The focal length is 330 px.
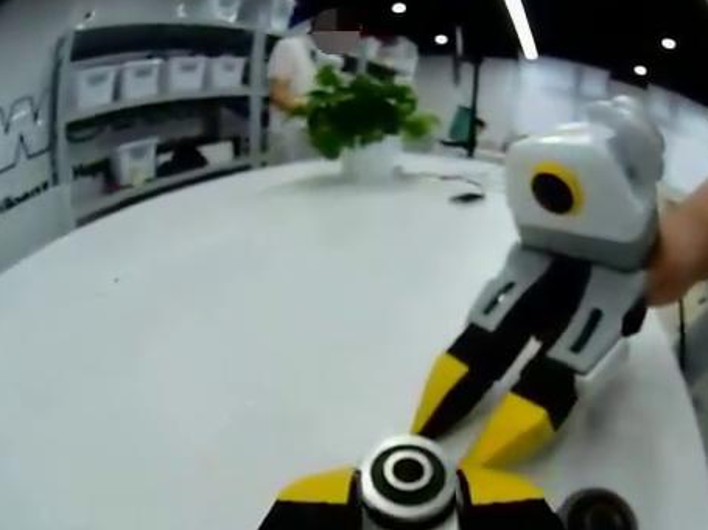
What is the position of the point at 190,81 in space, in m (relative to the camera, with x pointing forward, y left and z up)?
(1.753, 1.105, 1.235)

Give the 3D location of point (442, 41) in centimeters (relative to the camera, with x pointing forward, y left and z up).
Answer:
(434.2, -122.5, 369.6)

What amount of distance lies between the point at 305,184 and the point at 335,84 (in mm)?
273

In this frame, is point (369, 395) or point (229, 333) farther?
point (229, 333)

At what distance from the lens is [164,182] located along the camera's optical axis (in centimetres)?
187.8

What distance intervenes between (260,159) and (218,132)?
25.32 inches

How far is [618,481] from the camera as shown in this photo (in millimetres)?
100

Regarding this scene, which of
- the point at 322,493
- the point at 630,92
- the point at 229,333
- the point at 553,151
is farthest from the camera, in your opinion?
the point at 630,92

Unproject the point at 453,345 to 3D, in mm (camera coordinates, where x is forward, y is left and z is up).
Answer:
(162, -51, -41)

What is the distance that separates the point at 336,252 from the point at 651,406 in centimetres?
34.3

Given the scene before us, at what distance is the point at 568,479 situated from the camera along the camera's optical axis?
0.362ft

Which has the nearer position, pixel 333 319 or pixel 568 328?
pixel 568 328

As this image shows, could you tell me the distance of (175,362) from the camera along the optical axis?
0.673ft

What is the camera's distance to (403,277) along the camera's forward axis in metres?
0.32

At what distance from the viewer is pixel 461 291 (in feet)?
0.96

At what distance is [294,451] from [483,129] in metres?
5.47

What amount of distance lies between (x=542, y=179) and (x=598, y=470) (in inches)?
5.95

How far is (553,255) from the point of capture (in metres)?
0.16

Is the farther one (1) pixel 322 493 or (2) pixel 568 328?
(2) pixel 568 328

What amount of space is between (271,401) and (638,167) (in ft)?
0.75

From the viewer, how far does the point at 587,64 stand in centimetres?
344.7

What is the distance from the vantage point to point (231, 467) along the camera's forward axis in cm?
13.2

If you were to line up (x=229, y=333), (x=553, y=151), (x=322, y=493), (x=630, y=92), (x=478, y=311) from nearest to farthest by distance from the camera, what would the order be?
(x=322, y=493), (x=553, y=151), (x=478, y=311), (x=229, y=333), (x=630, y=92)
